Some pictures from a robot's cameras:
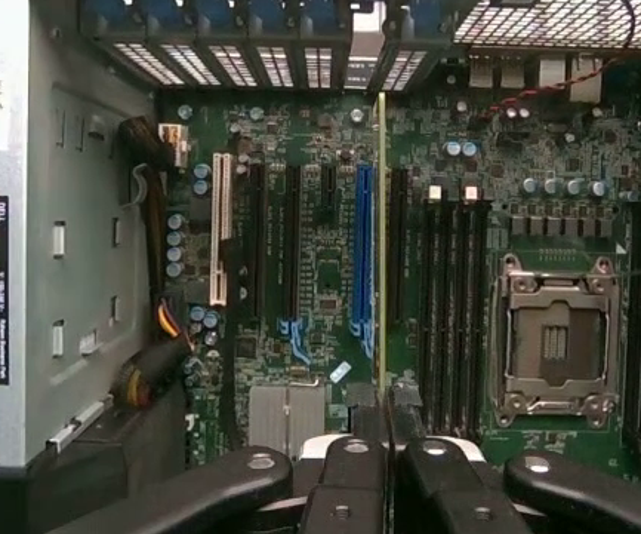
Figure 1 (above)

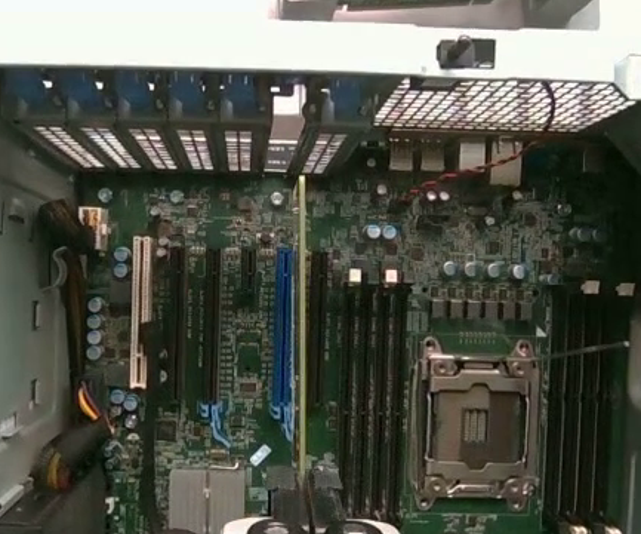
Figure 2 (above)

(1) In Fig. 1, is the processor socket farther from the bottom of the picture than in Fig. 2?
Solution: Yes.
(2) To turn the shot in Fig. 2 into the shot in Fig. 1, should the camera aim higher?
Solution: No.
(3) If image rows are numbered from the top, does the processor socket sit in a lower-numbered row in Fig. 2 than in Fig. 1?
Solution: No.
